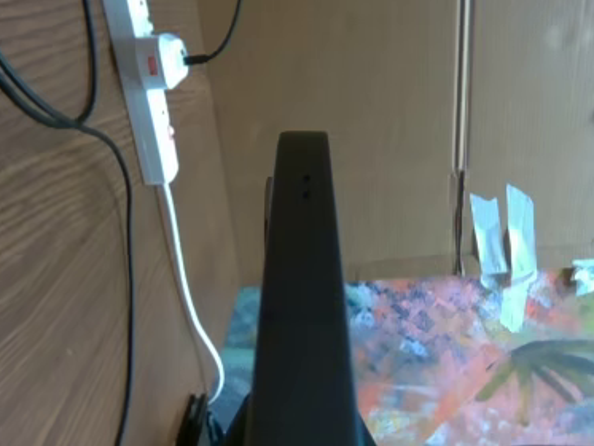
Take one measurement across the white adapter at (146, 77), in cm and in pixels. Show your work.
True span ~ 6.5 cm
Edge pixels: (122, 83), (187, 67)
Span in the image = sqrt((187 - 122)**2 + (83 - 67)**2) = 67 px
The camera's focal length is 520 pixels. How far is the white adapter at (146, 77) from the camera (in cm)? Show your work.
Distance = focal length * true span / span in the image = 520 * 6.5 / 67 = 50.4 cm
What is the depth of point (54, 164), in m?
0.38
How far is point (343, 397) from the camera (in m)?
0.07
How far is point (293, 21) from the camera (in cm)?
87.5
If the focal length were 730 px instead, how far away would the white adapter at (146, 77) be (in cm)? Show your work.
Distance = focal length * true span / span in the image = 730 * 6.5 / 67 = 70.8 cm
